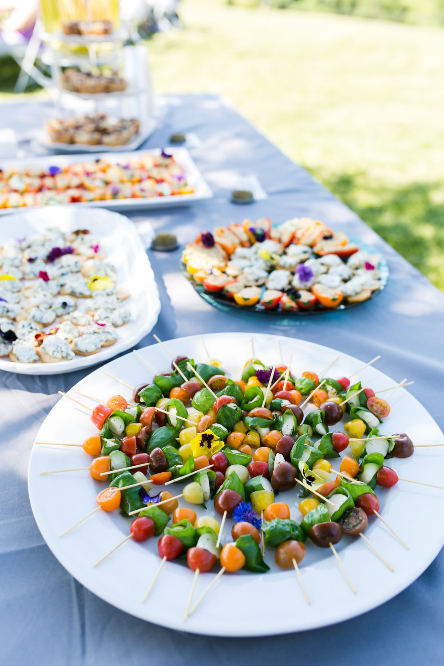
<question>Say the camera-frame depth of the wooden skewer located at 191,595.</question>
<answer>Roughly 60.9 centimeters.</answer>
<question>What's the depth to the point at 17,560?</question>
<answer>Roughly 70.3 centimeters.</answer>
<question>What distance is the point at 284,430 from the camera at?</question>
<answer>Roughly 80.4 centimeters.</answer>
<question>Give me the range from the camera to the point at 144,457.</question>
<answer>Roughly 76.5 centimeters.</answer>
